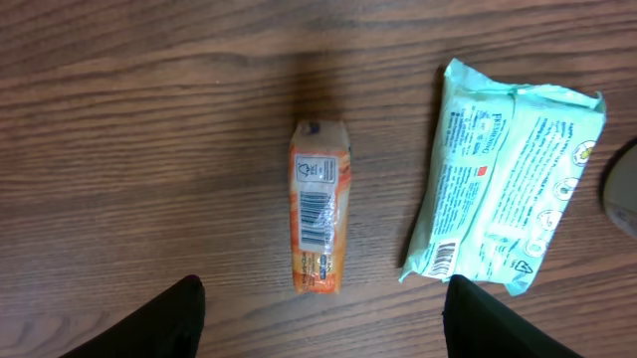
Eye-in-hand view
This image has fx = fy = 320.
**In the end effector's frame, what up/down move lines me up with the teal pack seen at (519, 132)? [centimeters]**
Up 2.5 cm

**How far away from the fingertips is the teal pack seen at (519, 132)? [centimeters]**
12.4 cm

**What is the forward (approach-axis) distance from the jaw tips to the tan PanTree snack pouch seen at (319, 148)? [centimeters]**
5.2 cm

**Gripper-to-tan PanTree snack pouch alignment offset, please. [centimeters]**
Right 0.1 cm and up 2.6 cm

